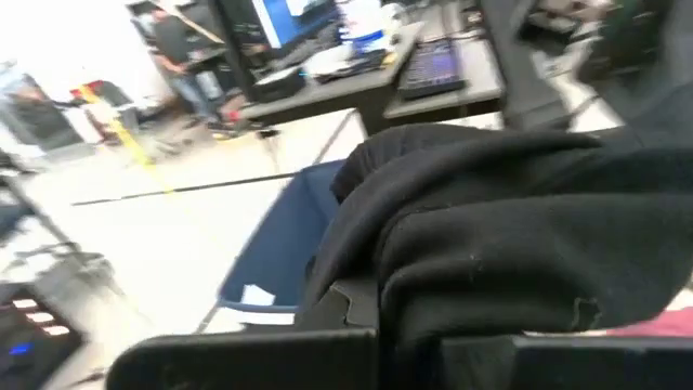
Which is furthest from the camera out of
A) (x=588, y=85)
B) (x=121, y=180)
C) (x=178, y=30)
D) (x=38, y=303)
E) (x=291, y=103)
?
(x=121, y=180)

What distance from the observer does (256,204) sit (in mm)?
2689

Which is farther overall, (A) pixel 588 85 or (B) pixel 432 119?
(B) pixel 432 119

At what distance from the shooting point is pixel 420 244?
0.275ft

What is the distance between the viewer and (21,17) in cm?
383.8

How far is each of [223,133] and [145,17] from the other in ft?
4.832

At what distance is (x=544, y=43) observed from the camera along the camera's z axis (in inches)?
7.65

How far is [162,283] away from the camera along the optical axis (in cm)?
222.2

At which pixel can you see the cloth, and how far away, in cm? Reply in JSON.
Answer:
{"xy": [520, 238], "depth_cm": 7.9}

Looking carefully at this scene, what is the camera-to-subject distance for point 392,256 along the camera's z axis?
8.5cm

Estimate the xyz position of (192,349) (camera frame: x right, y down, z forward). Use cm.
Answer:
(-1.6, 1.5, 3.6)

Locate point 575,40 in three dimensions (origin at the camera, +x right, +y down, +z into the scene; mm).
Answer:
(121, -84, 185)

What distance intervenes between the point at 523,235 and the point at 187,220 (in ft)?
10.127

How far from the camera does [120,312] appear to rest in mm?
2105

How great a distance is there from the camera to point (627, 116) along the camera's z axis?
0.550 feet

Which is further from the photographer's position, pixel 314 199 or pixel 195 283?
pixel 195 283

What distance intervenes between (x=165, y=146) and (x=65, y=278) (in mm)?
2787

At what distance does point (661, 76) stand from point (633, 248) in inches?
4.61
